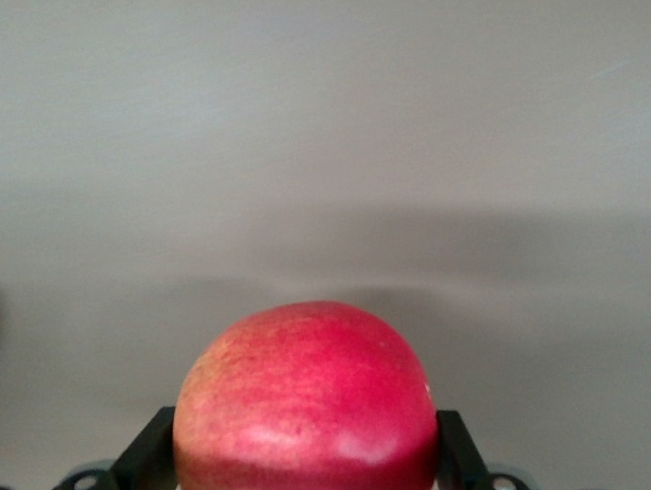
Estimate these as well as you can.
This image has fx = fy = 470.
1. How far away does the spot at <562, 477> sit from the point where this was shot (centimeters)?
It's about 23.7cm away.
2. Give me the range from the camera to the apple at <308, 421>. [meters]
Looks like 0.117m.
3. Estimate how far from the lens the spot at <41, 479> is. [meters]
About 0.254m.
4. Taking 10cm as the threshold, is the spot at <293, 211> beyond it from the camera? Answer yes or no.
yes
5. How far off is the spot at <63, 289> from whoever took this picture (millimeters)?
The camera is 237mm from the spot at <63, 289>.
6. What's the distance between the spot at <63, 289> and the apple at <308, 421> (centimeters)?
Just about 17.5cm.
